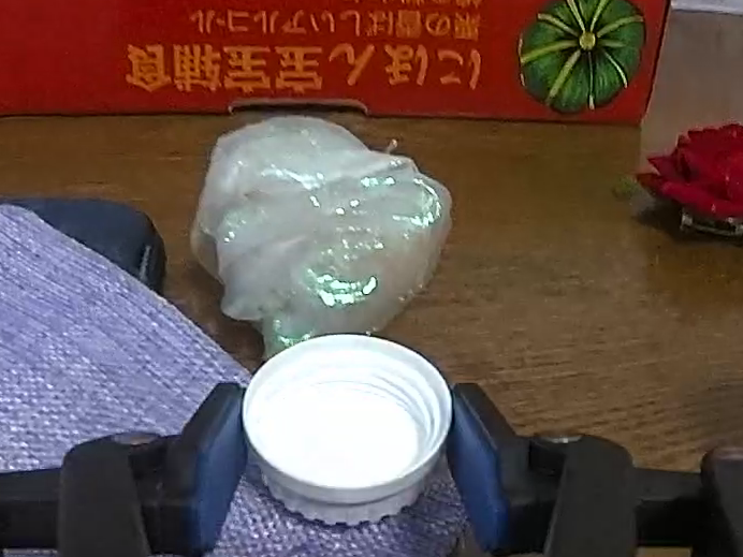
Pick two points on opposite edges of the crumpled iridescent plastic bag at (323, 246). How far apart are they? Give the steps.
Physical size ≈ 6.2 cm
Edge pixels: (200, 194), (422, 289)
Size in the image = sqrt((422 - 200)^2 + (289 - 194)^2) = 241 px
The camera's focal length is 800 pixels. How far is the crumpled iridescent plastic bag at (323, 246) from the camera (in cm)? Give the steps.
Distance from the camera = focal length * physical size / size in the image = 800 * 6.2 / 241 = 20.6 cm
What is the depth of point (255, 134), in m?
0.212
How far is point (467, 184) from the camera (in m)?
0.307
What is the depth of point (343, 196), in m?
0.191
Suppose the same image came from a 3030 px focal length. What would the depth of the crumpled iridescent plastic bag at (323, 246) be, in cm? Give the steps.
Distance from the camera = focal length * physical size / size in the image = 3030 * 6.2 / 241 = 78.0 cm
